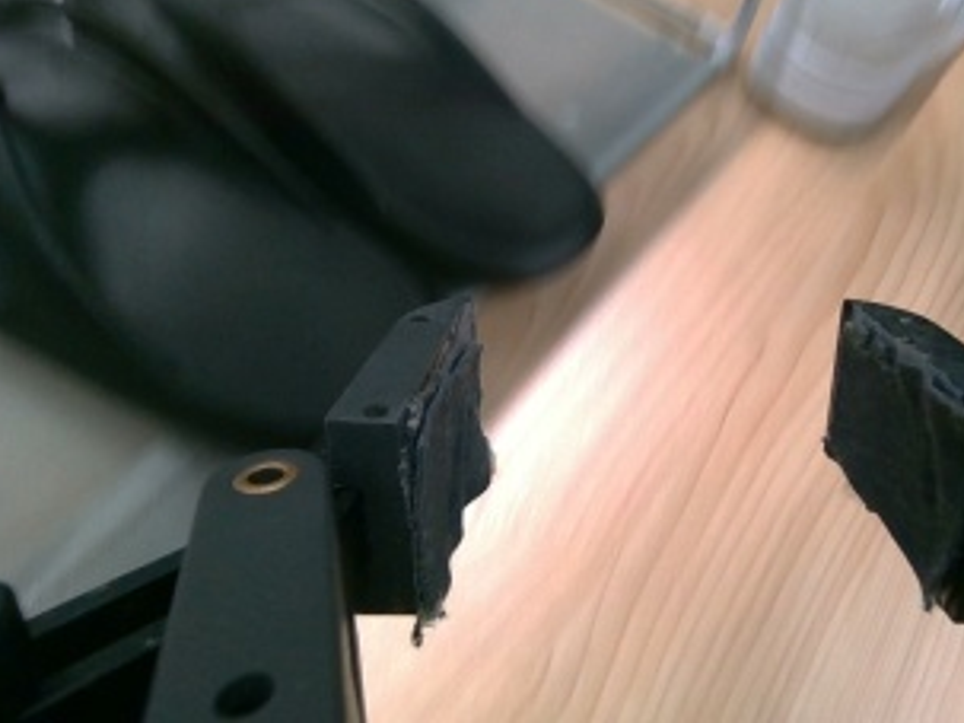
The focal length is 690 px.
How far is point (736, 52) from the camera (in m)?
0.41
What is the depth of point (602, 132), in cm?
35.3
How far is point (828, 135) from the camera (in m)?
0.38
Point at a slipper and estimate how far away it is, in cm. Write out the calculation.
Location: (163, 259)
Edge pixels: (35, 338), (212, 117)
Apparent span = √((212 - 35)² + (338 - 117)²) = 283 px
Actual span ≈ 10.2 cm
Distance = focal length × actual span / apparent span = 690 × 10.2 / 283 = 24.9 cm
